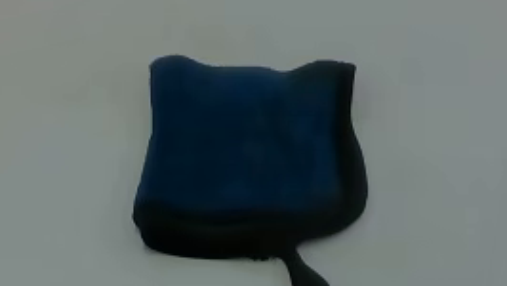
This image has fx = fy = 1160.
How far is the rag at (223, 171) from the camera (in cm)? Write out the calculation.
True size ≈ 11.4 cm
Edges: (144, 162), (367, 188)
Size in pixels = √((367 - 144)² + (188 - 162)²) = 225 px
Distance = focal length × true size / size in pixels = 1160 × 11.4 / 225 = 58.8 cm
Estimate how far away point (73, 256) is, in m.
0.576
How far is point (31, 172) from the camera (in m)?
0.607
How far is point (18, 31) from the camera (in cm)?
66.4
